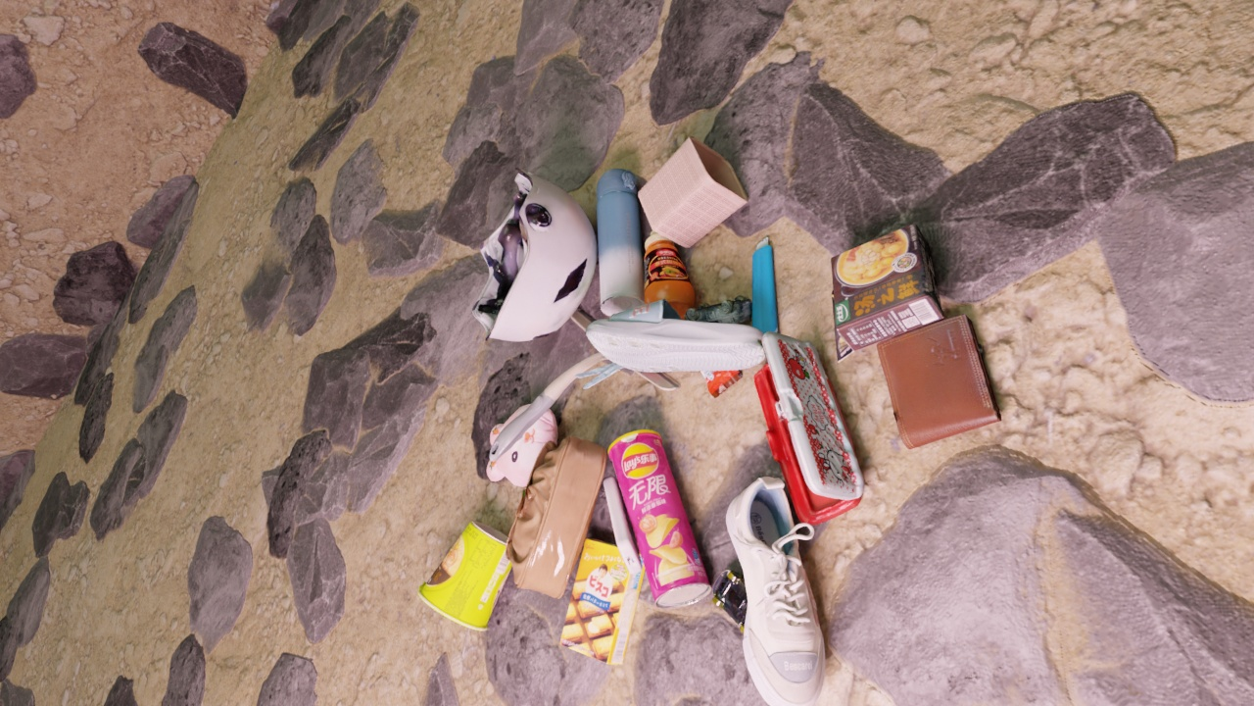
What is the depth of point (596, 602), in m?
1.121
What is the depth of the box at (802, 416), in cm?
98.7
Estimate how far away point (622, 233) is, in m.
1.251
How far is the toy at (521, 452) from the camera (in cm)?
131.3
